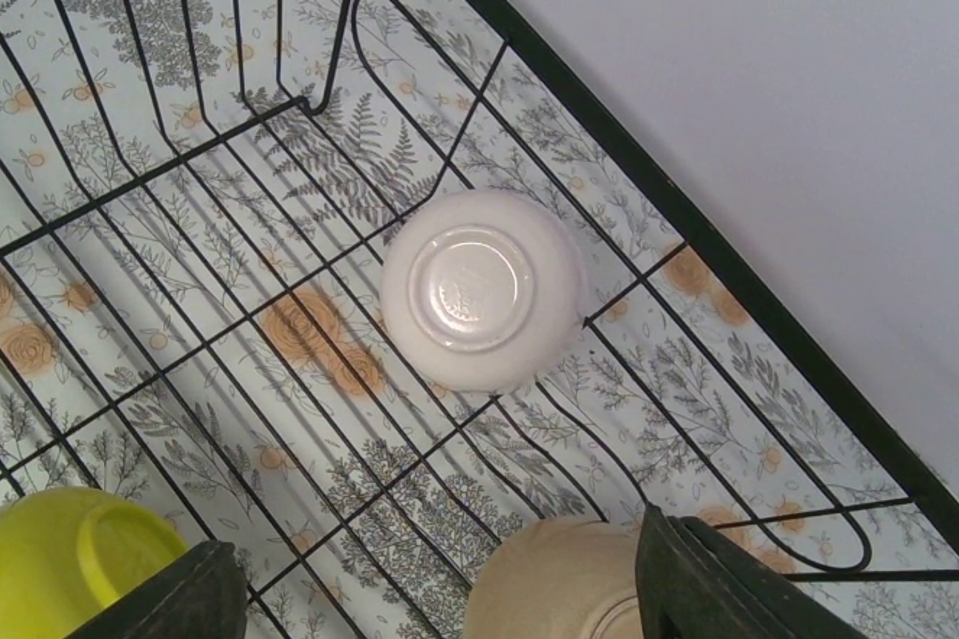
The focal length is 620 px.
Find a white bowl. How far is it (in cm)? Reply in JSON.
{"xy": [483, 289], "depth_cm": 29.1}
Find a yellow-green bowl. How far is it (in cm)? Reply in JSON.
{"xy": [6, 581], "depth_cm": 18.8}
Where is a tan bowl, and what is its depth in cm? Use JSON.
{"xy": [551, 613], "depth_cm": 25.4}
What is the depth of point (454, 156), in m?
0.42
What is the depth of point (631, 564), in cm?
26.5
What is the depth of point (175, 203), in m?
0.36
